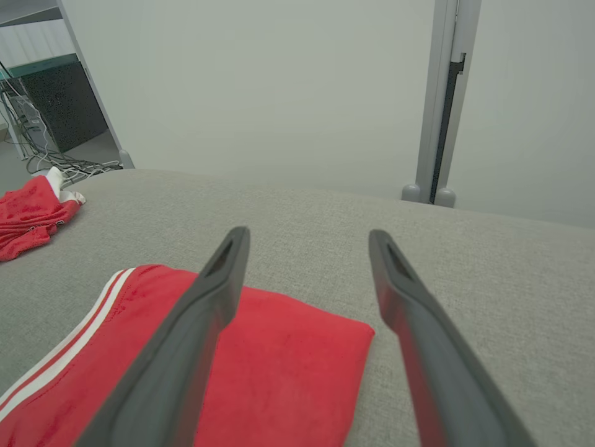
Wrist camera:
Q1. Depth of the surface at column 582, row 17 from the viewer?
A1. 39.4 centimetres

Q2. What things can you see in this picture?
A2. I can see two gripper fingers, a folded striped cloth, another crumpled cloth, pale panels, a grey carpet-like surface, and some cables beside a dark box-like object.

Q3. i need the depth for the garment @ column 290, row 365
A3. 18.6 centimetres

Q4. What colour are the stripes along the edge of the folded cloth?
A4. The stripes are white.

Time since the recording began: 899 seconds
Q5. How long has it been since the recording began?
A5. 899 seconds

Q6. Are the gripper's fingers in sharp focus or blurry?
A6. Somewhat blurry

